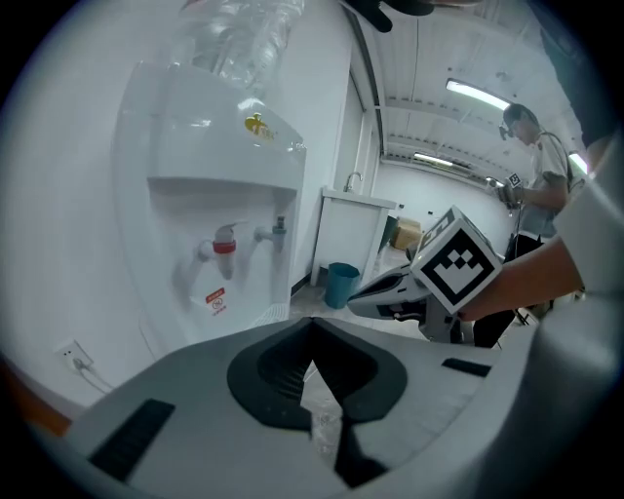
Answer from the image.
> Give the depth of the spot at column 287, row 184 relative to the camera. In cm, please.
24 centimetres
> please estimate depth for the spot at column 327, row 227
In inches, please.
43 inches
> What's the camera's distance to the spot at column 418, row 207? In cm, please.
431 centimetres
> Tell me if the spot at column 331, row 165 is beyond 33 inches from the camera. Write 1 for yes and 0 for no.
1
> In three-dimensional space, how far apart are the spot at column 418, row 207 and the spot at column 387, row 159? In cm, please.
197 centimetres
